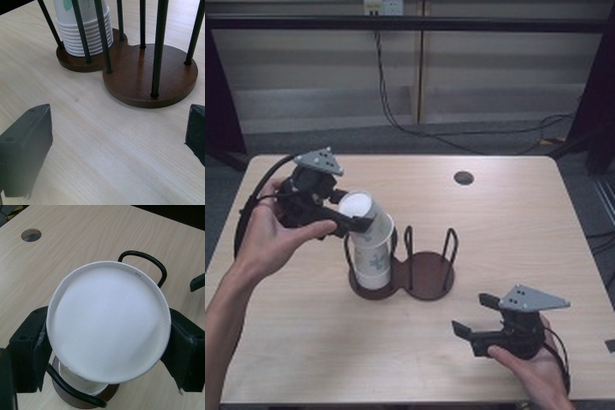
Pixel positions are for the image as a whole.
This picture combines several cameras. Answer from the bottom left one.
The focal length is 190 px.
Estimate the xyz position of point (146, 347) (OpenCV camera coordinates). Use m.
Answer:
(0.018, 0.017, 0.080)

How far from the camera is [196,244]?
1.526 feet

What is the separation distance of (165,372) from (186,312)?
12.7cm

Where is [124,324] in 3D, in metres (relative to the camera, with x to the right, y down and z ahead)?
(0.009, 0.007, 0.080)

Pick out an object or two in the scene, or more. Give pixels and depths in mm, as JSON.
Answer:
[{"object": "cup", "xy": [109, 320], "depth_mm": 80}]

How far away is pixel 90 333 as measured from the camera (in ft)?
0.258

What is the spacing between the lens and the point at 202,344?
0.072 meters

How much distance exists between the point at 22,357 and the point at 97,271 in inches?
1.89

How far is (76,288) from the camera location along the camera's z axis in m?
0.082

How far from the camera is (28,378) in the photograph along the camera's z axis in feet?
0.226

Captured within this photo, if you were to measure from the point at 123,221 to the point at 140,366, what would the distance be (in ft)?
1.581

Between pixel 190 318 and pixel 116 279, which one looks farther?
pixel 190 318

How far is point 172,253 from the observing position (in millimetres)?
444

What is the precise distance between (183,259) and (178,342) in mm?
407

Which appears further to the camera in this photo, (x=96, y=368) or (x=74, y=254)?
(x=74, y=254)

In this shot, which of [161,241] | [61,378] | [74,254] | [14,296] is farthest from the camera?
[161,241]

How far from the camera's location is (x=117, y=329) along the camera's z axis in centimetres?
8.0

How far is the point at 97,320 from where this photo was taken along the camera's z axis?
80 mm
